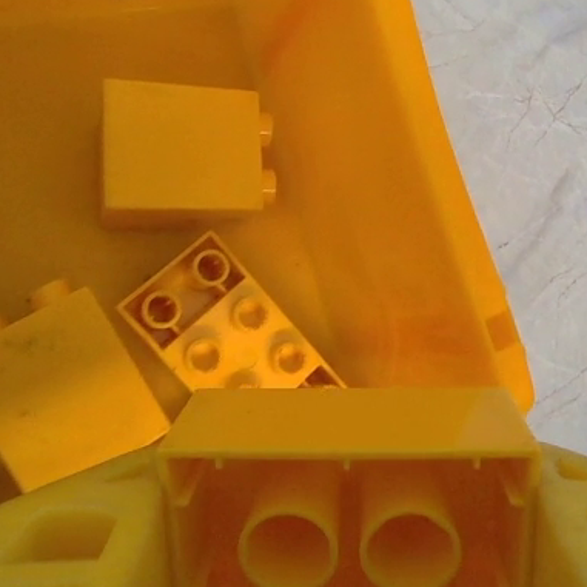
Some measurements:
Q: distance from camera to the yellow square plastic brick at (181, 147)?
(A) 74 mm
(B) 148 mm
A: B
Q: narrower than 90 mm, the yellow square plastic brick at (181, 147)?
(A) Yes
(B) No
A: A
